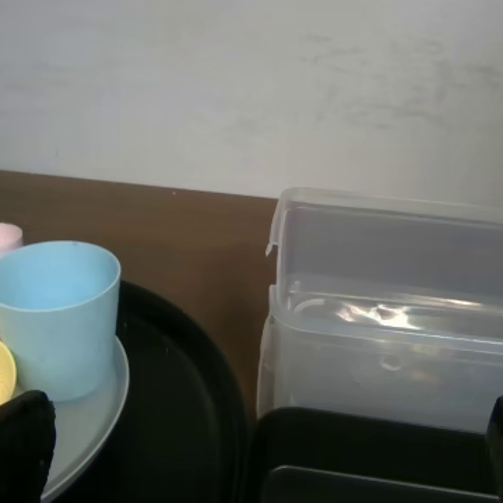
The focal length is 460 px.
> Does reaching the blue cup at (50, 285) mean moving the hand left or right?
left
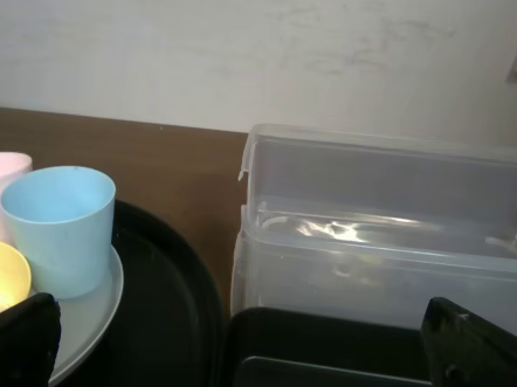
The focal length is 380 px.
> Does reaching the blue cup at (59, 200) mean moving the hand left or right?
left
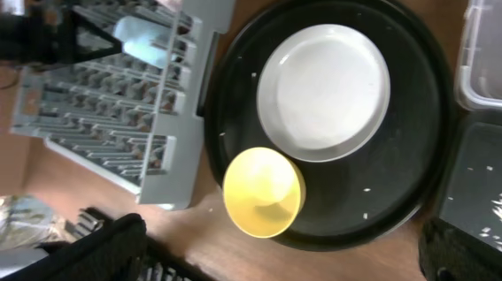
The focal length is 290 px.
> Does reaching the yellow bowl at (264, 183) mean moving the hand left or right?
left
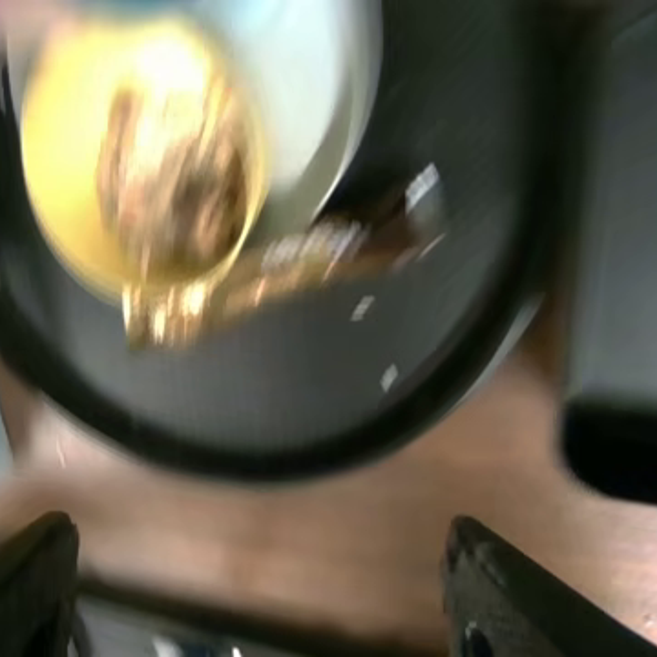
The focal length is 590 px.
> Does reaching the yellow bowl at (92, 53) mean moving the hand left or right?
left
